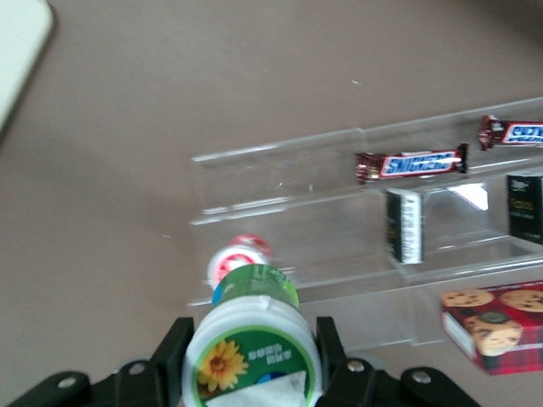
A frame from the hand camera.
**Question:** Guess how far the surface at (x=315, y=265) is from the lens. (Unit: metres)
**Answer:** roughly 0.513 m

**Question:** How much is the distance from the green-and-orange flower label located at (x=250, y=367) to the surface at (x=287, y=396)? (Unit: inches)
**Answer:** roughly 0.7 in

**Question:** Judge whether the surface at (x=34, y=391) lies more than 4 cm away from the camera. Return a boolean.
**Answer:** true

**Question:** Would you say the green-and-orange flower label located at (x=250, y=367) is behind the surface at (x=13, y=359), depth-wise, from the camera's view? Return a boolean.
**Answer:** false

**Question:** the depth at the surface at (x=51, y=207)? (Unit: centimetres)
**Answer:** roughly 53.1 cm

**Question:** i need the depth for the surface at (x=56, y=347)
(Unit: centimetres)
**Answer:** roughly 55.1 cm

